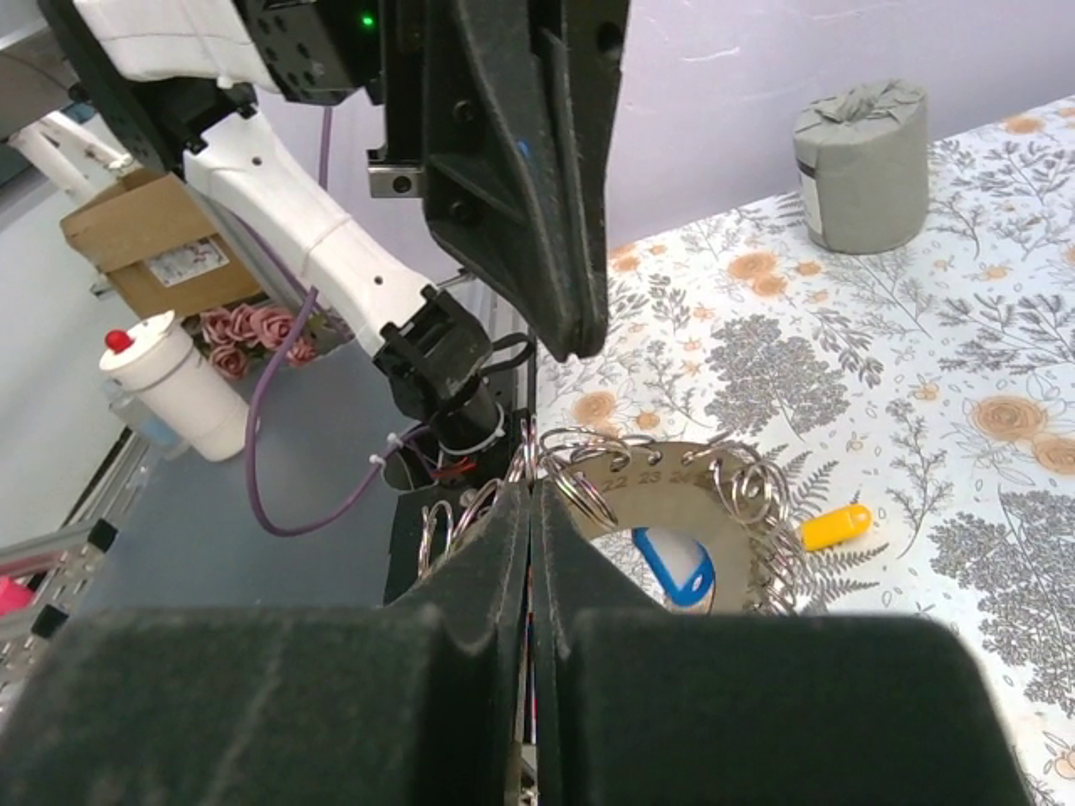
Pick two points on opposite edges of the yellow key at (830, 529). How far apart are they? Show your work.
Physical size ≈ 4.4 cm
Opposite edges: (802, 540), (871, 514)
Apparent size = √((871 − 802)² + (540 − 514)²) = 74 px
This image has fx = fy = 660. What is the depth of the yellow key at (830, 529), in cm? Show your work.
Distance from the camera = focal length × physical size / apparent size = 660 × 4.4 / 74 = 39.2 cm
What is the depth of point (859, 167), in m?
0.540
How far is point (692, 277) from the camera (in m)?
0.670
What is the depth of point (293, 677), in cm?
3.1
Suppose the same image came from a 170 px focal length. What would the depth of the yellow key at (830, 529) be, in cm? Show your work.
Distance from the camera = focal length × physical size / apparent size = 170 × 4.4 / 74 = 10.1 cm
